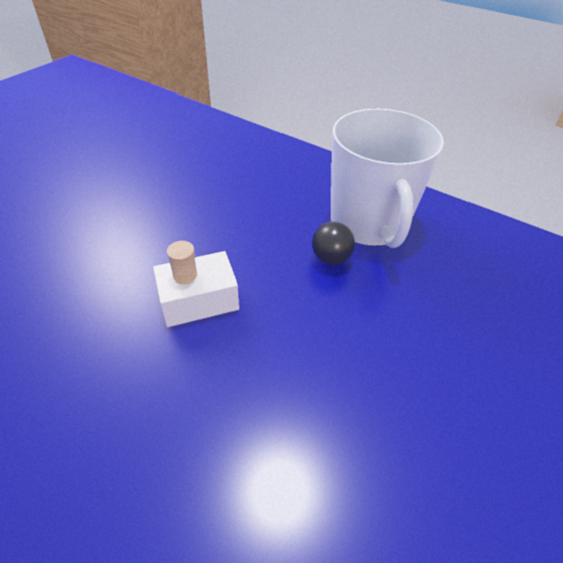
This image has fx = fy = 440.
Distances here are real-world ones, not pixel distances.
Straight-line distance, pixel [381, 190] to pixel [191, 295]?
about 18 cm

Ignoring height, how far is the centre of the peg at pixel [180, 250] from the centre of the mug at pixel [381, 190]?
about 20 cm

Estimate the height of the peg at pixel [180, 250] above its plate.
about 3 cm

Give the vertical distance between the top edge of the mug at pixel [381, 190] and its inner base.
about 9 cm

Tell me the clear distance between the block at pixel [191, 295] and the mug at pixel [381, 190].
about 12 cm

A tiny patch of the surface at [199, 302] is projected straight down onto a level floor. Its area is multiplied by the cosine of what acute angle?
about 90°

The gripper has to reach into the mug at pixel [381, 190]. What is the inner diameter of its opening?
about 9 cm

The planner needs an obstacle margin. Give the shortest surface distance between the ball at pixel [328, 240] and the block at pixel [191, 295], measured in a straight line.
about 8 cm

